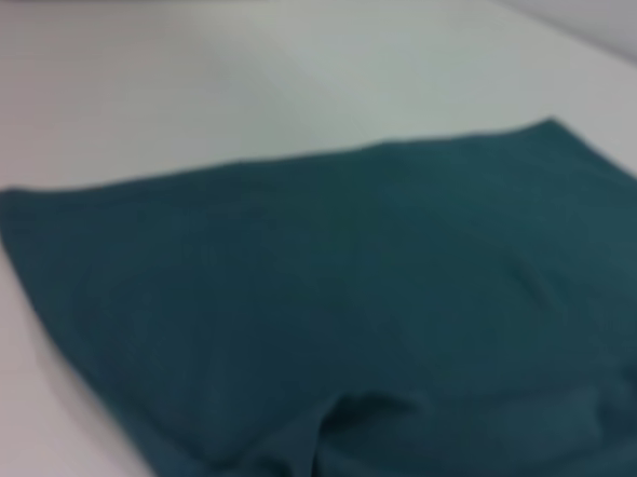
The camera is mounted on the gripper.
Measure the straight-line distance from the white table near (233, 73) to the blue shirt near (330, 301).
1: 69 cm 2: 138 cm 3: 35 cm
3
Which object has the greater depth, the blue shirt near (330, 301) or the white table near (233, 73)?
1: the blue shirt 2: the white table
2
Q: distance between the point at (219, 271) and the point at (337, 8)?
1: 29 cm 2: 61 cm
2
